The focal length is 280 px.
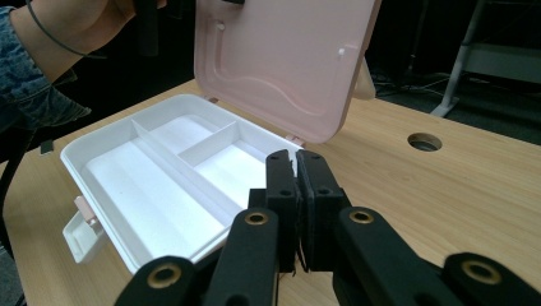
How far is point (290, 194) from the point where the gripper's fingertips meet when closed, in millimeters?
35

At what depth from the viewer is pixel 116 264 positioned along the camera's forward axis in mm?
320

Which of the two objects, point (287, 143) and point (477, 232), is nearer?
point (287, 143)

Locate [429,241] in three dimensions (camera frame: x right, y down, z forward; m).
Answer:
(0.177, 0.099, 0.306)

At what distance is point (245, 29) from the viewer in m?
0.31

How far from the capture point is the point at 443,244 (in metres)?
0.30

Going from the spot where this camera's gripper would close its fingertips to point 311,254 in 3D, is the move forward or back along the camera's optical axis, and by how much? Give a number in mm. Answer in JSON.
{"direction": "back", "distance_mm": 35}

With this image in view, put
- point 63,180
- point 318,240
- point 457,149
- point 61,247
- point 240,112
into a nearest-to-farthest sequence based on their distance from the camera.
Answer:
point 318,240 < point 61,247 < point 457,149 < point 63,180 < point 240,112

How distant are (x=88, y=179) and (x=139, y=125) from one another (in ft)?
0.24

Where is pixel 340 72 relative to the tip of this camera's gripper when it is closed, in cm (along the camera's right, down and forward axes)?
(5.4, -7.9, 13.7)

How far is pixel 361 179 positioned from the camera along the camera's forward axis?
0.39 m

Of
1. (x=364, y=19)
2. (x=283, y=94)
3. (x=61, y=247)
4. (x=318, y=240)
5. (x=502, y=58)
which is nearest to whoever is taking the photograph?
(x=318, y=240)

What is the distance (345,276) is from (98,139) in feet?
1.03

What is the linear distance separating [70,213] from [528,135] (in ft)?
6.27

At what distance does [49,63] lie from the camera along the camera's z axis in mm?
284

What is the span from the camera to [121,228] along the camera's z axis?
22.1cm

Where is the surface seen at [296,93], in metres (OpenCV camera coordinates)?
(0.028, -0.061, 0.288)

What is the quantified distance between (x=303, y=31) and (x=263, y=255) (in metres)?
0.25

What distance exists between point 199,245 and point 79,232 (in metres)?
0.11

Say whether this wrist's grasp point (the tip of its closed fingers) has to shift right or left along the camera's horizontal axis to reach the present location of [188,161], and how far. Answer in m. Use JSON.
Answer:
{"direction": "left", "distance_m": 0.088}

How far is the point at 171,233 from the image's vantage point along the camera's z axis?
0.22 meters

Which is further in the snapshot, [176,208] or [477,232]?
[477,232]

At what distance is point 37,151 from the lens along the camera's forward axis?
0.53m

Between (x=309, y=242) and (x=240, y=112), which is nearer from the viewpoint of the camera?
(x=309, y=242)

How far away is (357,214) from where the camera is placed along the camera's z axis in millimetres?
69

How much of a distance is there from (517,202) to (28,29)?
56.7 cm

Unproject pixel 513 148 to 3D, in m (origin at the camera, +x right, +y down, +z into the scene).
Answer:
(0.362, -0.006, 0.409)
